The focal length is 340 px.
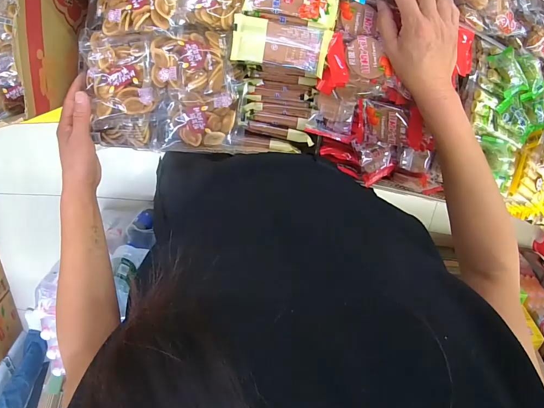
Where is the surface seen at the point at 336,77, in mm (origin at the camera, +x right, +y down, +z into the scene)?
(79, -145, 363)

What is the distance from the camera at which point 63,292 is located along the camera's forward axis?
1.027 feet

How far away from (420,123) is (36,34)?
0.464 metres

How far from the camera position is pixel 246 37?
34.9cm

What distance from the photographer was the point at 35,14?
0.883ft

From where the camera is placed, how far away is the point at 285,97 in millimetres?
416

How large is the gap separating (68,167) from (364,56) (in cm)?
36.0

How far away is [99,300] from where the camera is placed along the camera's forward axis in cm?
32.6

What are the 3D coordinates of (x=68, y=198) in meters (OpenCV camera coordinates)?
(-0.230, -0.012, 0.333)

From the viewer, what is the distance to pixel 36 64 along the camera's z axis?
0.950 ft

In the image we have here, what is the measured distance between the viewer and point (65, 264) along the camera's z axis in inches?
12.78

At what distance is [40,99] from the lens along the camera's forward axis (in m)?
0.308

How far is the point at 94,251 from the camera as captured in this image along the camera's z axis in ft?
1.130

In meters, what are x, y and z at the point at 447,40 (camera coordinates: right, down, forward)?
(0.195, -0.174, 0.289)
